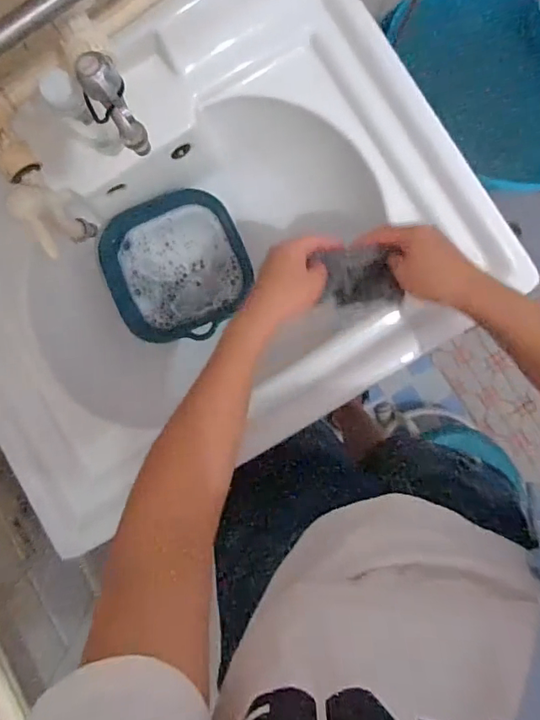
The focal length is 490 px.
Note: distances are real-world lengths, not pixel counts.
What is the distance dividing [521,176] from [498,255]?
2.433 feet

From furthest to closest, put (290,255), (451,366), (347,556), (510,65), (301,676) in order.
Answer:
(451,366)
(510,65)
(290,255)
(347,556)
(301,676)

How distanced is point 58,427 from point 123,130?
1.195ft

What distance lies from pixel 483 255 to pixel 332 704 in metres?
0.44

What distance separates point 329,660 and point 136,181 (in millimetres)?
494

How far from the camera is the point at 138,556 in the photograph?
35.7 centimetres

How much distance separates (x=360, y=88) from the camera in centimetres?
51.7

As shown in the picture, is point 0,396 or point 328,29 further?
point 0,396

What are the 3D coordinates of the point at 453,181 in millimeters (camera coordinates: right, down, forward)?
(196, -200, 532)

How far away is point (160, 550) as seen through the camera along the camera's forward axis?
0.36 meters

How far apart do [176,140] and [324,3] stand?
0.735ft

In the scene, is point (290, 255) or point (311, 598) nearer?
point (311, 598)

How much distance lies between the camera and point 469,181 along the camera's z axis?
0.53 m

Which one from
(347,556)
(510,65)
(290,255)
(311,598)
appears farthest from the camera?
(510,65)

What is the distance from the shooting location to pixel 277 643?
1.048 feet

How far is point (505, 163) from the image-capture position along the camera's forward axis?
45.03 inches

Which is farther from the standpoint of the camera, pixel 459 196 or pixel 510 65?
pixel 510 65

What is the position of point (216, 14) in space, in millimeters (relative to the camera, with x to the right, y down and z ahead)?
(-59, -395, 484)

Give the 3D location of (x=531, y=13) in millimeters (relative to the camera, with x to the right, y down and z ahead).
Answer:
(531, -712, 946)

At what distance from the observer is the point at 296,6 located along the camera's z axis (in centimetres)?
48.4

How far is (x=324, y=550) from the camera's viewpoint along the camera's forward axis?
412mm

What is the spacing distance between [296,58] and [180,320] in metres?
0.36

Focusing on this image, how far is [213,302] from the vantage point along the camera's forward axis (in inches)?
26.05
